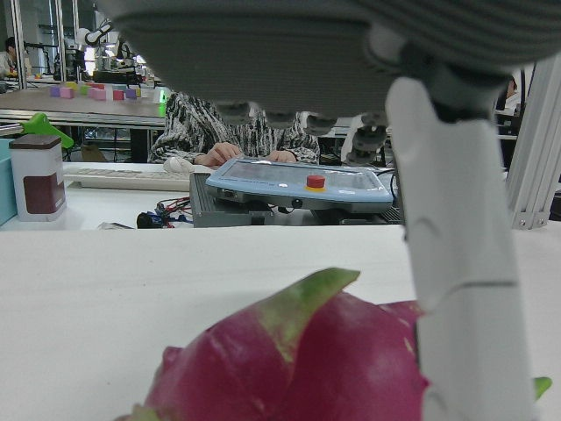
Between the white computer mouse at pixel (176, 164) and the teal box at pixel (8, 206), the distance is forty-six centimetres.
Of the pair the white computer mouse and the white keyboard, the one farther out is the white computer mouse.
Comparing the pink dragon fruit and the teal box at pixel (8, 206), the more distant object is the teal box.
